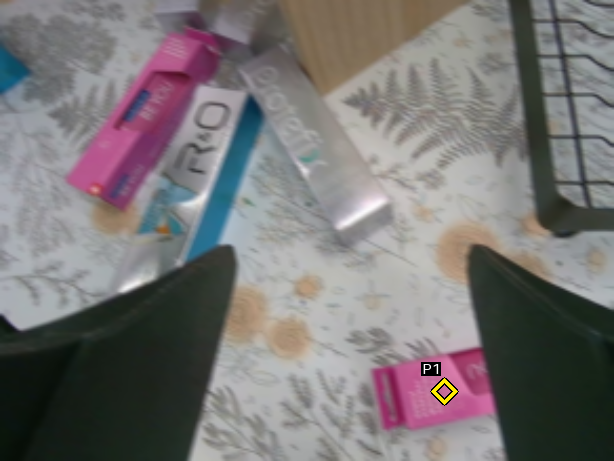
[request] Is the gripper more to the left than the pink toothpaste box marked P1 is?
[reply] yep
